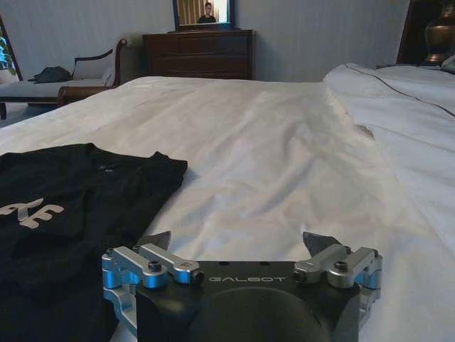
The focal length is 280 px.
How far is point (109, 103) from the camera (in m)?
1.044
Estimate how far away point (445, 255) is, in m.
0.307
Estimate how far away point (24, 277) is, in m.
0.287
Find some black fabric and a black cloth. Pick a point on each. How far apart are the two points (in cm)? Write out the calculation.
Black fabric: pixel (52, 74), depth ≈ 344.7 cm
Black cloth: pixel (76, 201), depth ≈ 42.5 cm
Gap in the image plane ≈ 229.2 cm
Depth gap = 344.7 − 42.5 = 302.2 cm
Distance = √(gap in the image plane² + depth gap²) = √(229.2² + 302.2²) = 379.3 cm
